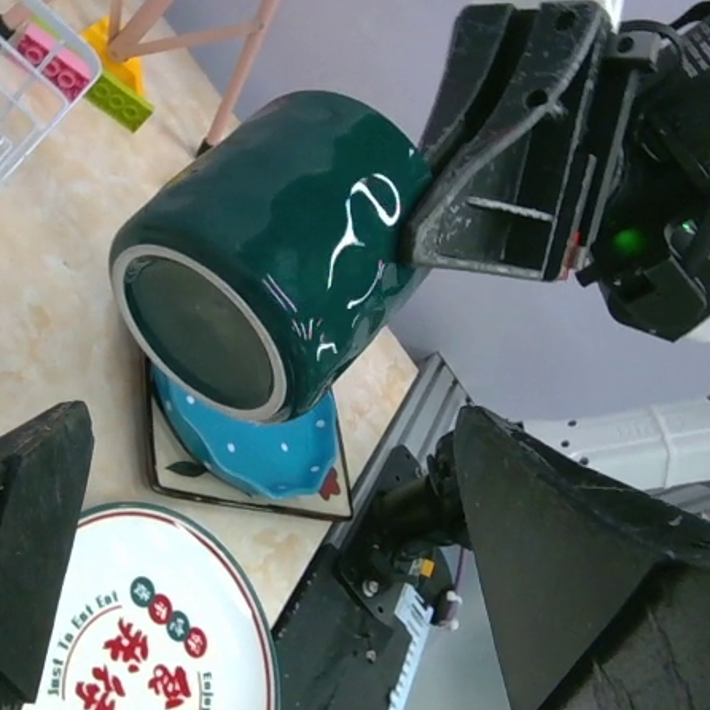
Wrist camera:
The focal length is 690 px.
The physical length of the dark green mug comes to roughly 11.3 centimeters.
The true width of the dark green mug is 7.7 centimeters.
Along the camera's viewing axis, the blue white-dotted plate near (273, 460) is 54.1 centimeters out.
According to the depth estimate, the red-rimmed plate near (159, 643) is 42.1 centimeters from the camera.
